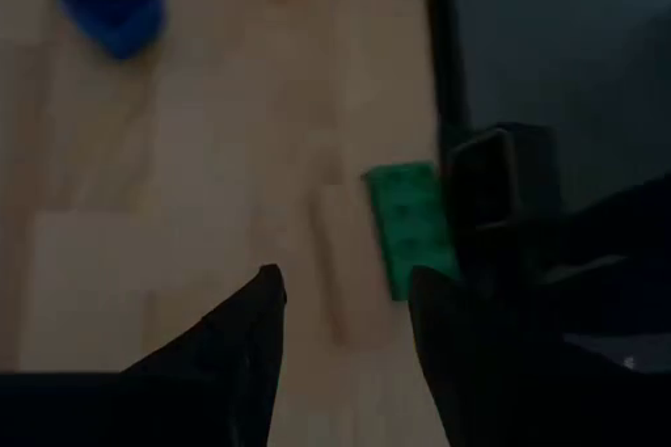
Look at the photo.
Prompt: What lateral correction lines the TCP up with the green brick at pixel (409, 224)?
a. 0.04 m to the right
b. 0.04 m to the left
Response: a.

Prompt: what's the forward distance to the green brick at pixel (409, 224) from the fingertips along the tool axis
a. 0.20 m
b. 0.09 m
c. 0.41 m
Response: b.

